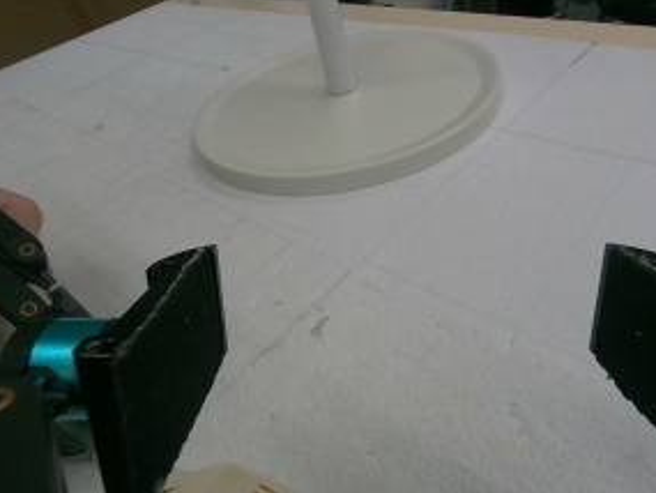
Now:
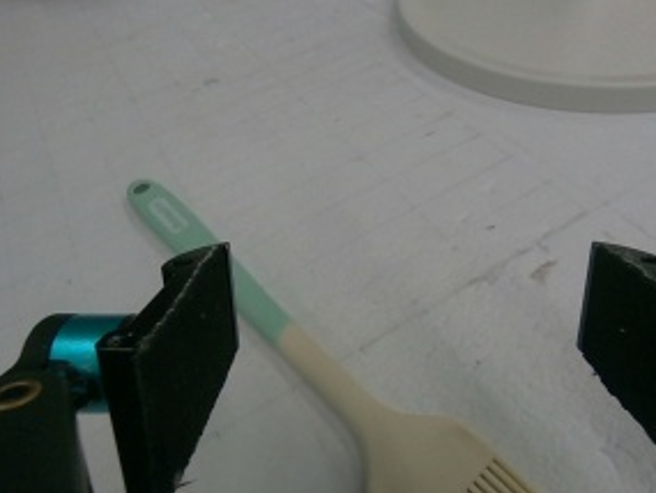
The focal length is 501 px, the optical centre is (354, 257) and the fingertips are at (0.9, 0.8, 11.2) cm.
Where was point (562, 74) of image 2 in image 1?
[323, 167]
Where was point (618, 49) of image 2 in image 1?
[364, 137]
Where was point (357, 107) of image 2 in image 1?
[168, 230]
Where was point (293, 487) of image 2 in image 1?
out of view
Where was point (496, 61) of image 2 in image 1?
[272, 167]
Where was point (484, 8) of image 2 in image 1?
[262, 126]
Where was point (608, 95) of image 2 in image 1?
[360, 175]
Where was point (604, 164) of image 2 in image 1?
[363, 229]
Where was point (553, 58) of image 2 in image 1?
[316, 156]
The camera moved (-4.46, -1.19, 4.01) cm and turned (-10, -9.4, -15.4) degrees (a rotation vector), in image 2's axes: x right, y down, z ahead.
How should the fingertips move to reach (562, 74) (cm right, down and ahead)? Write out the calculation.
Match in image 1: (323, 167)
Lens distortion: small
Corrected for the turn = (323, 167) rotated by (10, 9.4, 15.4) degrees = (444, 79)
Shift in x = 444 − 562 = -118 px
Pixels from centre = 444 − 354 = 90 px
Depth = (focal length × move right − pixels from centre × move ahead) ÷ shift = (501 × (-4.46) − 90 × 4.01) ÷ (-118) = (-2234.46 − 360.9) ÷ (-118) = -2595.36 ÷ (-118) = 22.0 cm
Right of the camera = (x − centre x) × depth ÷ focal length = (562 − 354) × 22.0 ÷ 501 = 9.1 cm
Down from the camera = (y − centre y) × depth ÷ focal length = (74 − 257) × 22.0 ÷ 501 = -8.0 cm
Offset = (right, down, depth) − fingertips = (9.1, -8.0, 22.0) − (0.9, 0.8, 11.2) = (8.2, -8.8, 10.8) cm
Between the fingers? no
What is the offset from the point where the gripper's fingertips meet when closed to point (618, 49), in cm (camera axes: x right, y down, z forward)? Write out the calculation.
Match in image 1: (364, 137)
Lens distortion: small
Corrected for the turn = (364, 137) rotated by (10, 9.4, 15.4) degrees = (496, 56)
Shift in x = 496 − 618 = -122 px
Pixels from centre = 496 − 354 = 142 px
Depth = (focal length × move right − pixels from centre × move ahead) ÷ shift = (501 × (-4.46) − 142 × 4.01) ÷ (-122) = (-2234.46 − 569.42) ÷ (-122) = -2803.88 ÷ (-122) = 23.0 cm
Right of the camera = (x − centre x) × depth ÷ focal length = (618 − 354) × 23.0 ÷ 501 = 12.1 cm
Down from the camera = (y − centre y) × depth ÷ focal length = (49 − 257) × 23.0 ÷ 501 = -9.5 cm
Offset = (right, down, depth) − fingertips = (12.1, -9.5, 23.0) − (0.9, 0.8, 11.2) = (11.2, -10.3, 11.8) cm
Between the fingers? no
